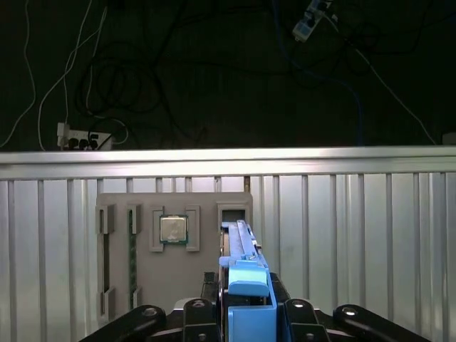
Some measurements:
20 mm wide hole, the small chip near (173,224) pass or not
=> No.
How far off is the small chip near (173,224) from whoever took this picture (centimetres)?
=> 36.3
